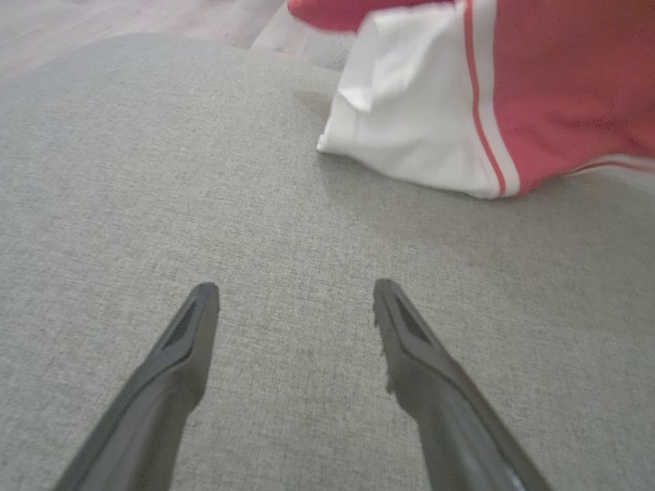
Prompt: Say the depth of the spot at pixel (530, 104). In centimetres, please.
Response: 23.0 cm.

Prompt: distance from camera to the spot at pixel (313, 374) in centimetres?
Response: 15.3 cm.

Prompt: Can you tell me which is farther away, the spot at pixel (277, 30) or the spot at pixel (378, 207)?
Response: The spot at pixel (277, 30).

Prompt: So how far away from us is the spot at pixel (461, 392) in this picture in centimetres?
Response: 7.2 cm.

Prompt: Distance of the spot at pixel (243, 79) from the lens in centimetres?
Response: 32.6 cm.

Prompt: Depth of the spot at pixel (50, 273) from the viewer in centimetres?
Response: 15.7 cm.

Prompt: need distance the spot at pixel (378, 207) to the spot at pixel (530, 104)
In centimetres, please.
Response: 10.2 cm.

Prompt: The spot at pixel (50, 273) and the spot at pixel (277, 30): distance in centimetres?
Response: 169.3 cm.

